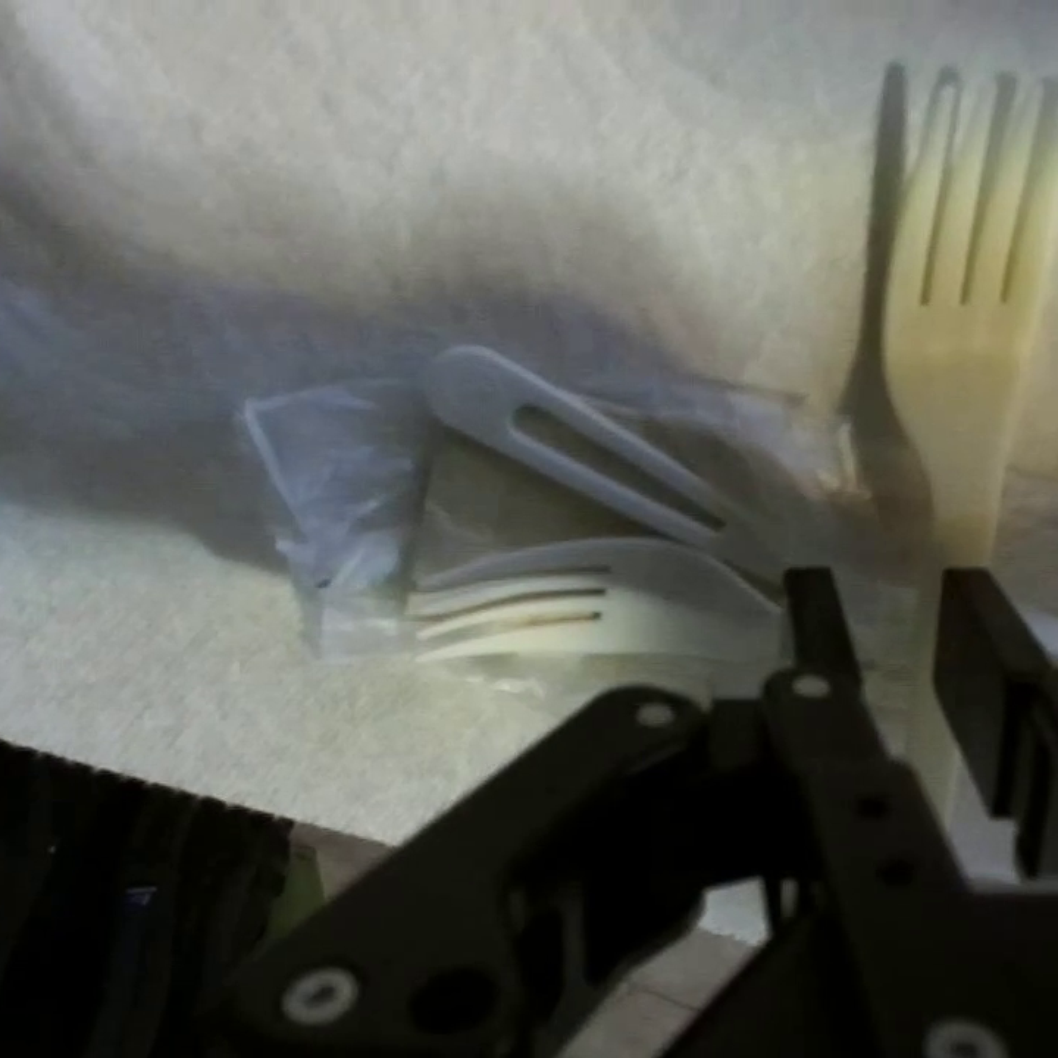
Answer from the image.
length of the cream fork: 5.2 centimetres
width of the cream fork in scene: 2.1 centimetres
